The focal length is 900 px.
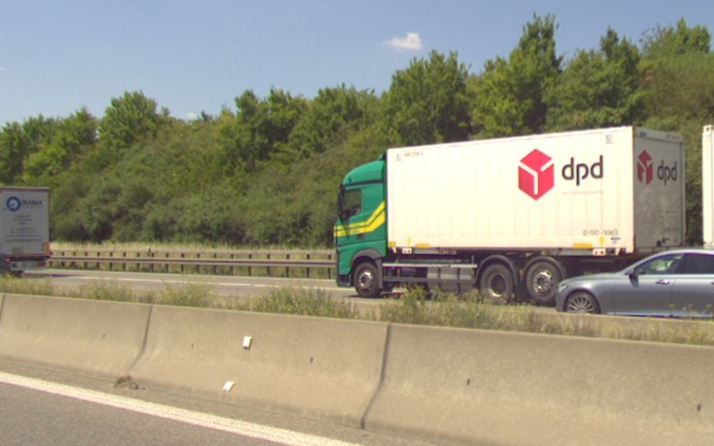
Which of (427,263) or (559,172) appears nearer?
(559,172)

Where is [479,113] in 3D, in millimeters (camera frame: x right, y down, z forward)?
(7365, -6402, 53498)

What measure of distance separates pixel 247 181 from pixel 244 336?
5414cm

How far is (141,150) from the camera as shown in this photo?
82.0 meters

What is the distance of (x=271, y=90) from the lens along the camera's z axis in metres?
66.6

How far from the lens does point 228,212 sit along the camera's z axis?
5895 centimetres

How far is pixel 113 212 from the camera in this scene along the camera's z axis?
67711 mm

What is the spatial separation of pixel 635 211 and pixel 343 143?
4267cm

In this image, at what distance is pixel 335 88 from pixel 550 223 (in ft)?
192

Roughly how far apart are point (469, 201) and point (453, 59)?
119 ft

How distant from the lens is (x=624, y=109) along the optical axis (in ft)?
145

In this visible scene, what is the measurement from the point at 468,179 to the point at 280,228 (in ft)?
107

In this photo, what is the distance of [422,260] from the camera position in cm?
2338

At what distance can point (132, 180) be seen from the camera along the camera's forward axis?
237 feet

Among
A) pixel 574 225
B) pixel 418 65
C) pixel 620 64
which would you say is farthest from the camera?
pixel 418 65

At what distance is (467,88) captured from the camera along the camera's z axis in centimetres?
6082

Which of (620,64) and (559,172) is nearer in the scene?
(559,172)

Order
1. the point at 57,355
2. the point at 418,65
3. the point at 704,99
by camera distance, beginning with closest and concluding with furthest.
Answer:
1. the point at 57,355
2. the point at 704,99
3. the point at 418,65

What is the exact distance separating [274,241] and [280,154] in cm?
1102

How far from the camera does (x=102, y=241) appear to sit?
70383 millimetres

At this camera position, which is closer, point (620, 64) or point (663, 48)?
point (620, 64)

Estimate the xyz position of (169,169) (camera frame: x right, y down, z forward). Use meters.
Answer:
(-15.13, -4.21, 75.00)

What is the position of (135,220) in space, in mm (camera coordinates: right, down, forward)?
(-15764, -165, 66501)
